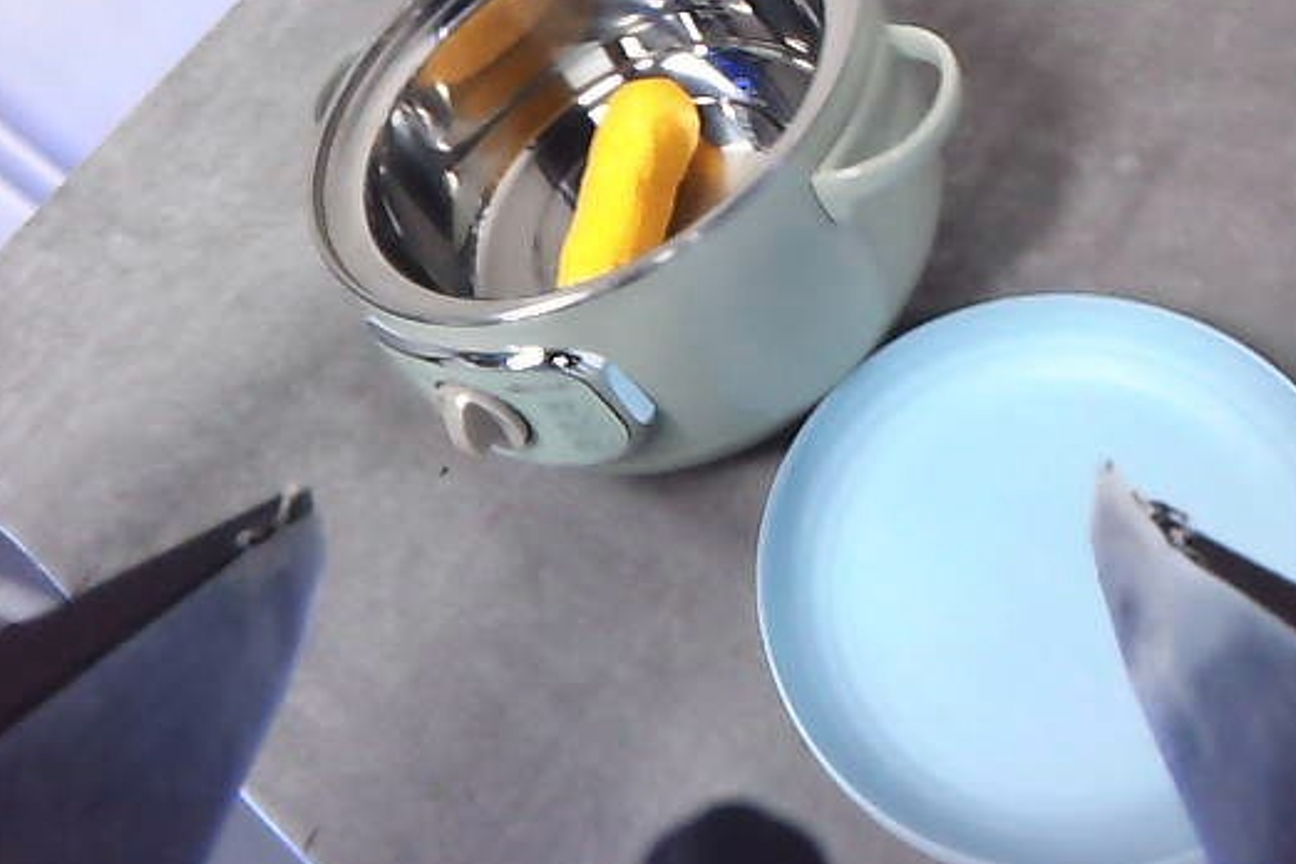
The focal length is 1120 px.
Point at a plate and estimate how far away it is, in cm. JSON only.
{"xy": [1073, 579], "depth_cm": 38.5}
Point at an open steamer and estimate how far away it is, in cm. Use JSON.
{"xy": [736, 319], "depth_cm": 39.1}
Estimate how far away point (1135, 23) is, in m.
0.520
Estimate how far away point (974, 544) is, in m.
0.405
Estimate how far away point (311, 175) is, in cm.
45.6
